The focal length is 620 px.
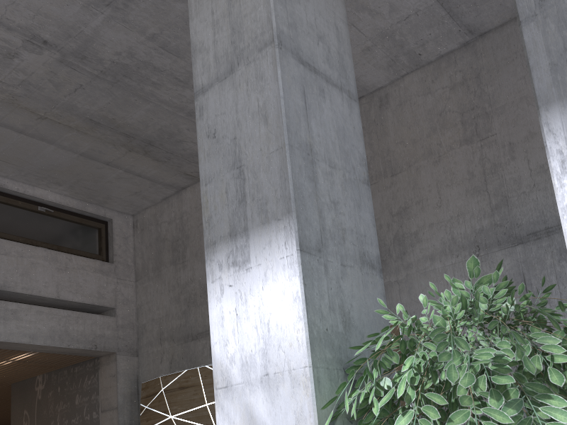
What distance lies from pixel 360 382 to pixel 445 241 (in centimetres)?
385

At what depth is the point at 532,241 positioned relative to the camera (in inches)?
191

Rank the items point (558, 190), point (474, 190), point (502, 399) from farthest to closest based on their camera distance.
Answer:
point (474, 190)
point (558, 190)
point (502, 399)

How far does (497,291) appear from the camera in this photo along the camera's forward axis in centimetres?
160

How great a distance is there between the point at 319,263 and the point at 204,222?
0.47 m

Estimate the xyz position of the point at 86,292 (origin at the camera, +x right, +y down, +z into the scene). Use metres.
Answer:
(-2.34, 0.95, 7.36)

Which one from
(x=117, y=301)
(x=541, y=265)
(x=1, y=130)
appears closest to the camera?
(x=541, y=265)

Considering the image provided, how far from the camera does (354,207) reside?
2244 mm

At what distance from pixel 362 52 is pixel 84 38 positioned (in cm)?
231

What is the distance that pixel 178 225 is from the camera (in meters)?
7.70

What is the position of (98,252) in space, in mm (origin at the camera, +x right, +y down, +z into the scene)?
(-2322, 505, 7851)

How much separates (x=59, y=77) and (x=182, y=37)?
46.2 inches

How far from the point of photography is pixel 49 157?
22.3 feet

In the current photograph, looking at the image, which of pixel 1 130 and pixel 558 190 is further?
pixel 1 130

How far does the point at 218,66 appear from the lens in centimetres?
234

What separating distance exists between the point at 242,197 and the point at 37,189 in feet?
19.5

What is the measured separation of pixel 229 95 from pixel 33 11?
129 inches

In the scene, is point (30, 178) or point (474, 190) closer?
point (474, 190)

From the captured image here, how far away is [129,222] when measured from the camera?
826cm

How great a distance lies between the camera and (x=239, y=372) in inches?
75.3

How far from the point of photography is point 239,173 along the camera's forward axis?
2.14 metres

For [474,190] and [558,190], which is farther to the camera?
[474,190]

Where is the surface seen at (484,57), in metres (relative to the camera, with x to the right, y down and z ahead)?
(1.71, -1.30, 5.58)
